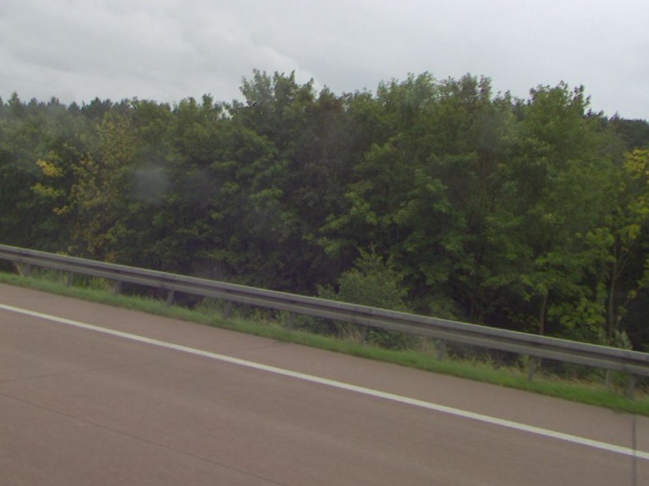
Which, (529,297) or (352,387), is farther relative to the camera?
(529,297)

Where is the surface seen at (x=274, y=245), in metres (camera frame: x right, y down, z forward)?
(-3.18, 0.13, 43.77)

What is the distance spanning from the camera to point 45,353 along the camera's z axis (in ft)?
25.1

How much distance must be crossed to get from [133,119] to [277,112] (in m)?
10.8

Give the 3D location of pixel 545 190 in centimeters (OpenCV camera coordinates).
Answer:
(1024, -242, 3604)

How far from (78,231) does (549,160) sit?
1253 inches

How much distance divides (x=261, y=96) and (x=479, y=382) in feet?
118

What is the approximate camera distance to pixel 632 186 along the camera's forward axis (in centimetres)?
4553

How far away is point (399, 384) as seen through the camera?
376 inches

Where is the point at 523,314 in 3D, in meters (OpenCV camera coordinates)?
(10.46, 3.71, 40.83)

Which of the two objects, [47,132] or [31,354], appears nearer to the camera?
[31,354]

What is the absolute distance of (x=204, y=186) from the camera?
52.4 meters

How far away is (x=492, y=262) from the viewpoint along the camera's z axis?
140ft

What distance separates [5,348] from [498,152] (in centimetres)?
3371

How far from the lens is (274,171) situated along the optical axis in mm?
42766

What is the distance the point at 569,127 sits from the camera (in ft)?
127

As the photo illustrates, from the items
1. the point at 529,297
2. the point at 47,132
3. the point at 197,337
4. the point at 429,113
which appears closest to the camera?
the point at 197,337

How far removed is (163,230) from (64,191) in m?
7.61

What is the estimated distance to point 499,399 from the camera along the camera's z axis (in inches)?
377

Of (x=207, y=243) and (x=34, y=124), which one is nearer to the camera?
(x=207, y=243)

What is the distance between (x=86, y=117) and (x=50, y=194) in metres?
6.58

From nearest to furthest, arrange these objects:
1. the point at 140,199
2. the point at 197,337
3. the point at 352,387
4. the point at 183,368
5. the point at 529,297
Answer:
1. the point at 183,368
2. the point at 352,387
3. the point at 197,337
4. the point at 529,297
5. the point at 140,199

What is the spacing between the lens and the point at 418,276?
3869 cm
